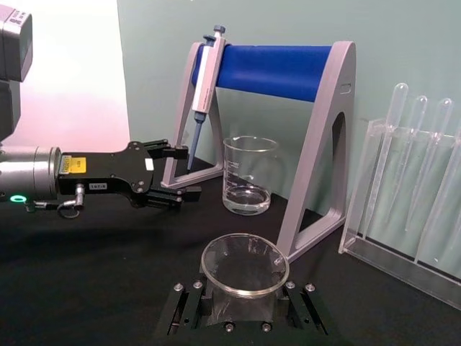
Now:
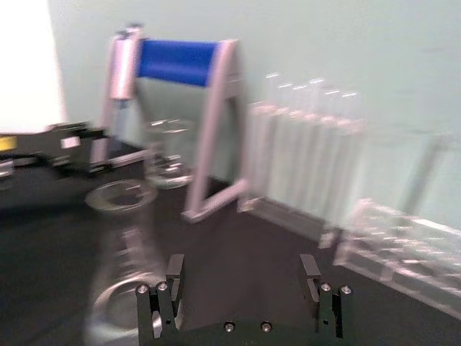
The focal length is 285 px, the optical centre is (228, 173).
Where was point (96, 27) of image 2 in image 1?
[171, 37]
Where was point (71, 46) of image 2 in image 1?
[144, 58]
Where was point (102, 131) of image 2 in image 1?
[187, 150]
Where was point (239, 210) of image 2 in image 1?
[337, 250]
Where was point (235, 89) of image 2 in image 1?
[343, 103]
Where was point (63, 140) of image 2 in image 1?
[143, 160]
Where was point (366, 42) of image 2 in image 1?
out of view
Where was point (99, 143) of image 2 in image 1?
[171, 159]
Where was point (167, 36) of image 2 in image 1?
[250, 43]
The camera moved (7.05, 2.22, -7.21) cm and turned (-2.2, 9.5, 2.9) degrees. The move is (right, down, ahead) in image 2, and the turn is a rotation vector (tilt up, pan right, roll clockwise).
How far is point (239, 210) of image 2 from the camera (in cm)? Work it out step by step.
Same point in image 1: (337, 250)
Lens distortion: small
With the camera's turn undone = (337, 250) rotated by (2.2, -9.5, -2.9) degrees = (288, 231)
Disparity in x = 288 - 239 = 49 px
Pixels from centre = 288 - 228 = 60 px
Depth = (focal length · move right - pixels from centre · move ahead) / disparity = (285 · 7.05 - 60 · (-7.21)) / 49 = (2009.25 - (-432.6)) / 49 = 2441.85 / 49 = 49.8 cm
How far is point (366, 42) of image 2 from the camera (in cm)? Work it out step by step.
Same point in image 1: out of view, so can't triangulate
Depth ≈ 37.1 cm
